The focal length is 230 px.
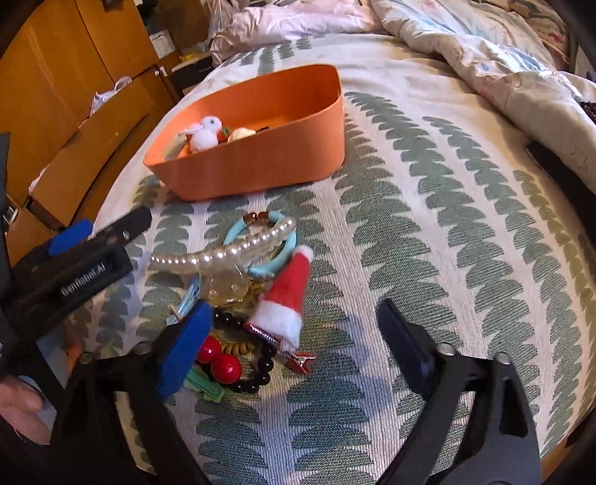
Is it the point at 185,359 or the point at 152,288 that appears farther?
the point at 152,288

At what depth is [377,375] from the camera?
109mm

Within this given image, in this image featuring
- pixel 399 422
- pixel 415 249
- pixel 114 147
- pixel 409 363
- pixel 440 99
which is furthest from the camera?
pixel 114 147

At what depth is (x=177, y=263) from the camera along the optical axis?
0.465 feet

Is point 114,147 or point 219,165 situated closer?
point 219,165

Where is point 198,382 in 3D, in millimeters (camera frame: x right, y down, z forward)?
(-63, 94, 121)

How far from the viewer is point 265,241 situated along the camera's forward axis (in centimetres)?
14.2

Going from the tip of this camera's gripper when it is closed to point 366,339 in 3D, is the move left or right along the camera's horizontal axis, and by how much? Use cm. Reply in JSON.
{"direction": "right", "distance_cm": 4.1}

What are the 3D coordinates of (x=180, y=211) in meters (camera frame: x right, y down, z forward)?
(-0.121, -0.030, 0.225)

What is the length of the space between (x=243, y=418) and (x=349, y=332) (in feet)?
0.285

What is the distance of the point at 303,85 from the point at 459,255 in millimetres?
238

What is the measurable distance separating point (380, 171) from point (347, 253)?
0.248 feet

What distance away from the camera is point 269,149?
0.510 feet

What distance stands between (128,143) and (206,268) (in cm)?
112.8

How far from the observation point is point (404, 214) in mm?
150

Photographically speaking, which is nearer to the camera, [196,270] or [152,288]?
[196,270]

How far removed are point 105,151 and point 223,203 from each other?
927mm

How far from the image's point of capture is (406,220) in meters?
0.147

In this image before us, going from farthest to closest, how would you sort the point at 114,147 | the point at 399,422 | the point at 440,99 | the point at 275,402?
1. the point at 114,147
2. the point at 440,99
3. the point at 275,402
4. the point at 399,422

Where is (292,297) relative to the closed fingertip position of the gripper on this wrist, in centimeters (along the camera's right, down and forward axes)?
(-0.2, -0.6, -0.7)

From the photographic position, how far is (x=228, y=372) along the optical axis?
0.374 feet

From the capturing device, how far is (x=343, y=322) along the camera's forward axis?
13.1cm

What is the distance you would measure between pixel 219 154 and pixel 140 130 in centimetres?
116.0

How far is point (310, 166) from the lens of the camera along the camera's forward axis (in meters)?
0.175

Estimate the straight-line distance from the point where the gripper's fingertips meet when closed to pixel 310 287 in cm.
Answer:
2.3

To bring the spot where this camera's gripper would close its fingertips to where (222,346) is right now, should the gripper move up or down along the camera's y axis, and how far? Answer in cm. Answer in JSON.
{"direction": "down", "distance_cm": 3.4}

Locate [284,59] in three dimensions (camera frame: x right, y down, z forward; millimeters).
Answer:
(-27, -498, 494)
